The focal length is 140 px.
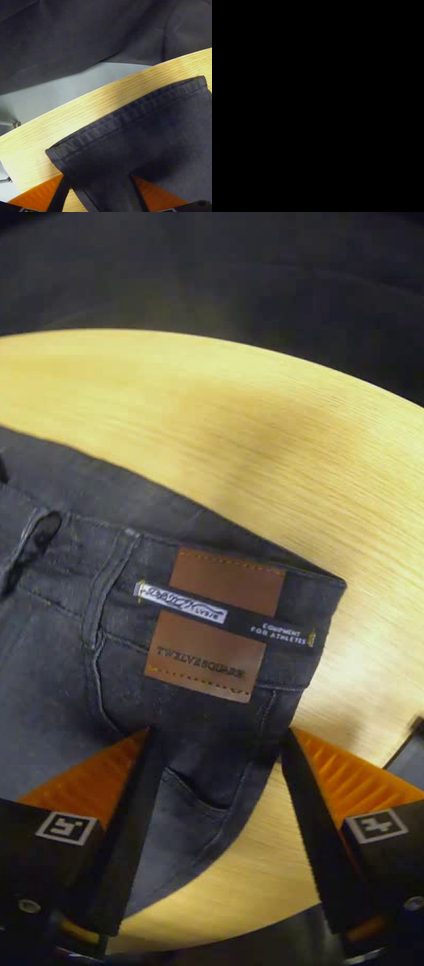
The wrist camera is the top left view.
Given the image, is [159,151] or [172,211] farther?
[159,151]

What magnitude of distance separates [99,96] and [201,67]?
0.153 metres

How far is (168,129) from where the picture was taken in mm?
142

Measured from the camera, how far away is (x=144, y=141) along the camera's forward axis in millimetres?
139

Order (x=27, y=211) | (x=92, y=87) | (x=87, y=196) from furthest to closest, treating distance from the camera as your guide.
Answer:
(x=92, y=87) > (x=87, y=196) > (x=27, y=211)

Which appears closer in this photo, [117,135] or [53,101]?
[117,135]

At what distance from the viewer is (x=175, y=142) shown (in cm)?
14.0

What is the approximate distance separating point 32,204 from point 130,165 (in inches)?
4.09

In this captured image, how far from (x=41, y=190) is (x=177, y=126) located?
0.513 feet

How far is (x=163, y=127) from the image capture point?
0.465ft

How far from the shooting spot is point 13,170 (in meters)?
0.134

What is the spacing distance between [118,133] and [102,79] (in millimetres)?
718

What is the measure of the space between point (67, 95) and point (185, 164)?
77.4cm

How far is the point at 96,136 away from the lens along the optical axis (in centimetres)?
13.7

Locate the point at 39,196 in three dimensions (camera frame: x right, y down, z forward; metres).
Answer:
(-0.052, 0.081, 0.082)

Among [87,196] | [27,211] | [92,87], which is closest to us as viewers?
[27,211]

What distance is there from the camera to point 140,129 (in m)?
0.141

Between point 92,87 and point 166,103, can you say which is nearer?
point 166,103

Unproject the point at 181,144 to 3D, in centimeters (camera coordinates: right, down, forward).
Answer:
(8.7, 4.8, 14.0)

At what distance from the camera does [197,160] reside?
138mm

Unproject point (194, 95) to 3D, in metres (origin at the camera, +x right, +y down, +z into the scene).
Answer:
(0.107, -0.017, 0.149)

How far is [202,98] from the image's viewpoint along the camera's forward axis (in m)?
0.149

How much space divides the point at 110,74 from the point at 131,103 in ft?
2.347
